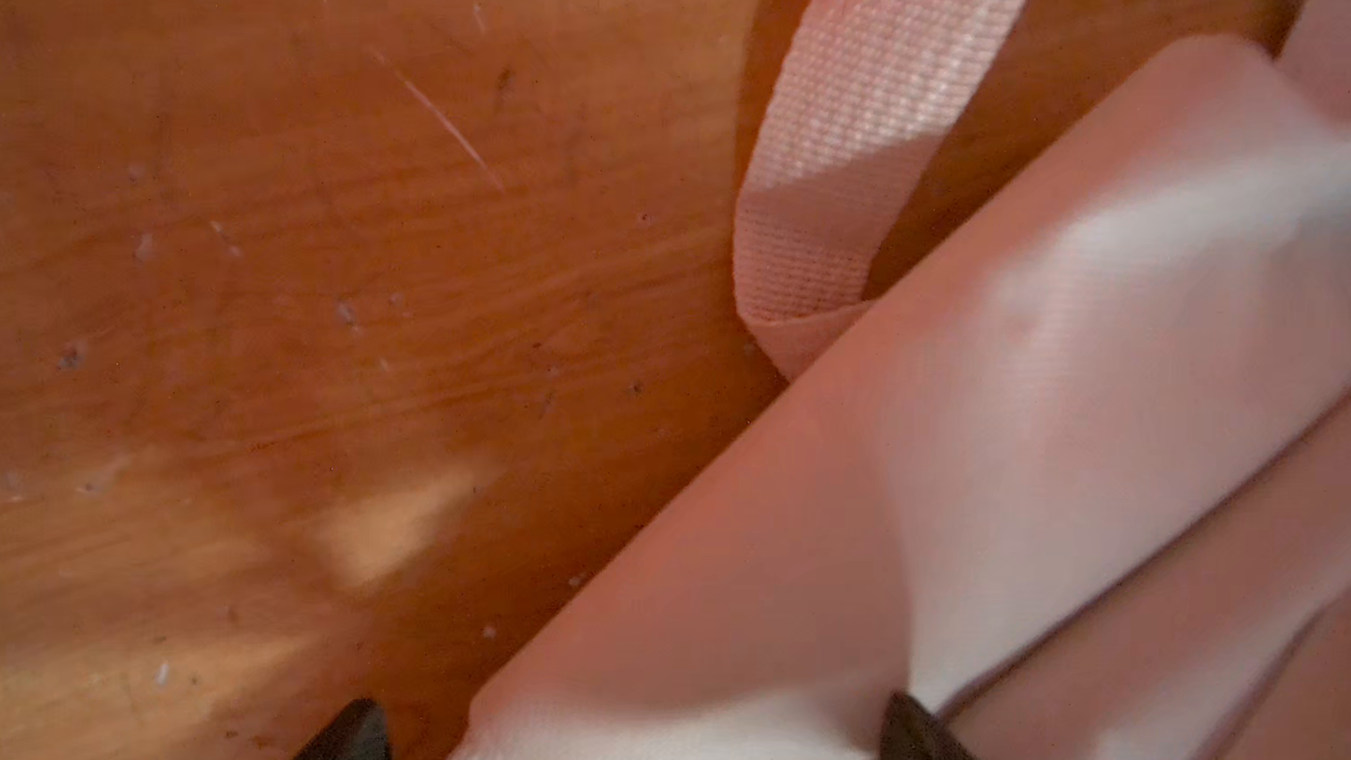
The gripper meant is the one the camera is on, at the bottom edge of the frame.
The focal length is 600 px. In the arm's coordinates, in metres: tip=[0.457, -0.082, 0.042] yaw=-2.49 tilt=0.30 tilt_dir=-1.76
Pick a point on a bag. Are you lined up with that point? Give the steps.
Bag: pixel (1089, 363)
Going straight down, the gripper lands at: (625, 733)
Gap right in the image ~ 0.070 m
Gap up in the image ~ 0.054 m
Image right, in the arm's axes = (cos(yaw), sin(yaw)) = (cos(-2.49), sin(-2.49)) = (-0.795, -0.606)
Image up, in the arm's axes = (-sin(yaw), cos(yaw)) = (0.606, -0.795)
Move = gap right * image right + gap up * image up = 0.070 * (-0.795, -0.606) + 0.054 * (0.606, -0.795) = (-0.023, -0.085) m
Goal = tip + move = (0.457, -0.082) + (-0.023, -0.085) = (0.434, -0.167) m
Distance to move = sqrt((-0.023)**2 + (-0.085)**2) = 0.088 m
Lined up (within 0.02 m)? 0.088 >= 0.02, so no
